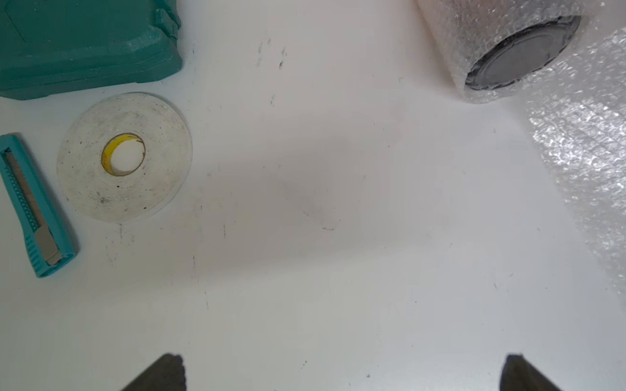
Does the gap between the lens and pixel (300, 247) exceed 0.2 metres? yes
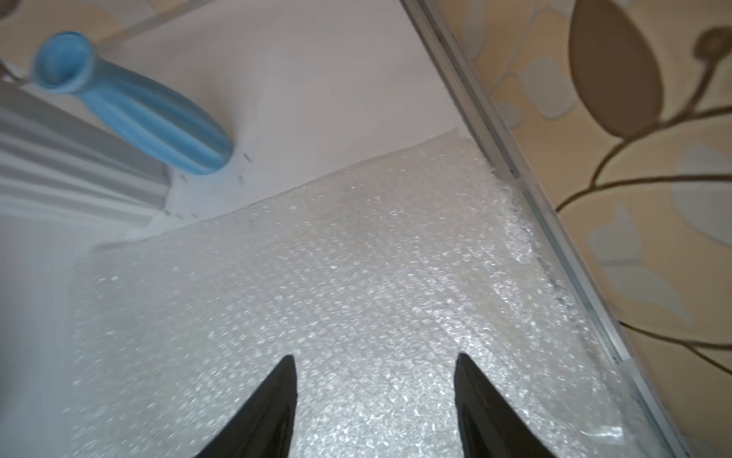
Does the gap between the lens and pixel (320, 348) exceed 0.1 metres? yes
